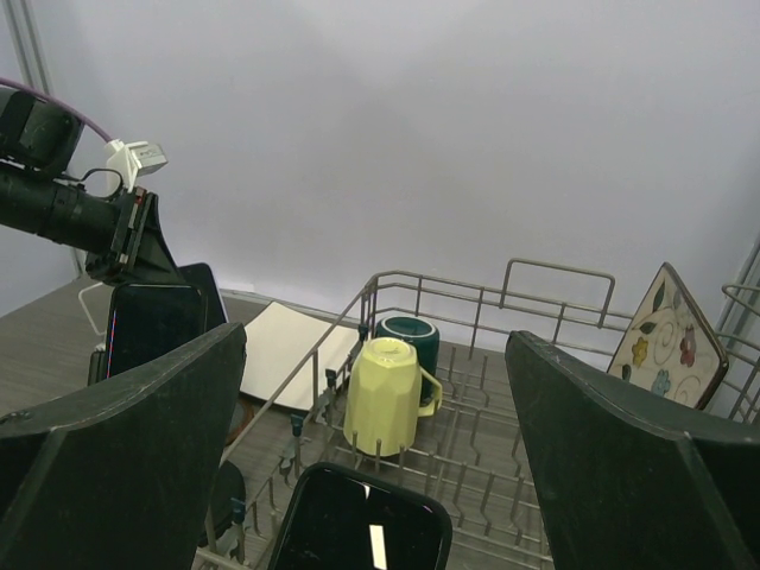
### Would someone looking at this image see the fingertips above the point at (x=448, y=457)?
Yes

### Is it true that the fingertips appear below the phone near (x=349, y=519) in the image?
No

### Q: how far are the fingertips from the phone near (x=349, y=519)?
About 108 mm

